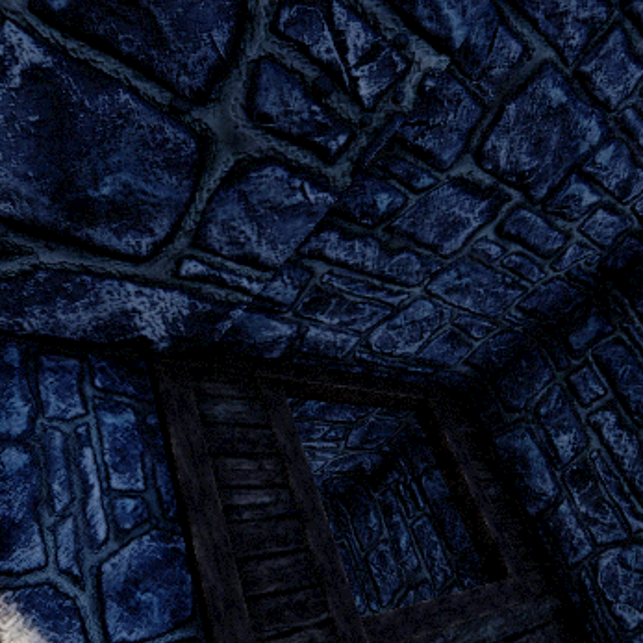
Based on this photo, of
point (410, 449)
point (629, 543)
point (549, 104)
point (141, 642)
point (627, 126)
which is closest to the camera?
point (141, 642)

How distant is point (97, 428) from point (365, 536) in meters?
3.90

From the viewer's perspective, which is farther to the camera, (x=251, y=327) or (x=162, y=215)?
(x=251, y=327)

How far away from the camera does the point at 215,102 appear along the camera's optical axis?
243cm

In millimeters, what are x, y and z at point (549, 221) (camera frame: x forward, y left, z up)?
(3828, -1540, 666)

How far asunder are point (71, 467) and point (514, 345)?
359 cm

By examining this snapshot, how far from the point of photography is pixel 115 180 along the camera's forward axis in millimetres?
2592

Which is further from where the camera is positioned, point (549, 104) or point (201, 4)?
point (549, 104)

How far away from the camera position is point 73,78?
88.5 inches

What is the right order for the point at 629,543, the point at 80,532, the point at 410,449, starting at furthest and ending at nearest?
the point at 410,449
the point at 629,543
the point at 80,532

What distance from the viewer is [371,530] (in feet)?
20.2

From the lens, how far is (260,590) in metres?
2.96

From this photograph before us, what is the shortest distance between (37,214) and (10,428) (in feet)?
3.18

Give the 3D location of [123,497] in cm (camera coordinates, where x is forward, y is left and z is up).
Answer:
(295, 90, -84)

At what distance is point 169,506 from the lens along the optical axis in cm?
305

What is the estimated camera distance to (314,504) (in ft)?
11.5

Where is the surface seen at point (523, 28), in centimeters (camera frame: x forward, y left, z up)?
(267, -93, 132)

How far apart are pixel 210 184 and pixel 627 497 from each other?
372cm

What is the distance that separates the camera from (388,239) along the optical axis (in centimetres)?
353

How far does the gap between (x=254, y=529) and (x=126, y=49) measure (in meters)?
2.25

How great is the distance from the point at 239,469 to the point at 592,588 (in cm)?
299

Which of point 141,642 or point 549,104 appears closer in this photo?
point 141,642

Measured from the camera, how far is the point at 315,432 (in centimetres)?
523
